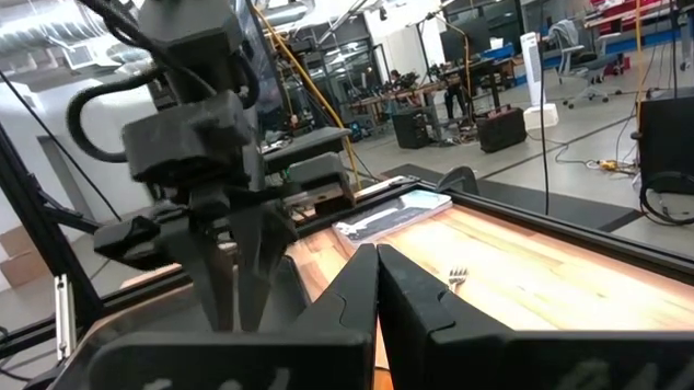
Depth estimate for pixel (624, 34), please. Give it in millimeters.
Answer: 4503 mm, roughly.
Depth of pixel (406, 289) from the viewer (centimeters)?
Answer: 7.5 cm.
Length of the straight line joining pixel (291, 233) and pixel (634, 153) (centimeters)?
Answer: I get 329.4 cm.
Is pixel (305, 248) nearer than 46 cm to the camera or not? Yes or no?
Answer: No.
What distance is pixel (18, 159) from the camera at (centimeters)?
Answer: Roughly 59.3 cm from the viewpoint.
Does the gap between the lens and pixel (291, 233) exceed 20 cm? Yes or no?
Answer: Yes.
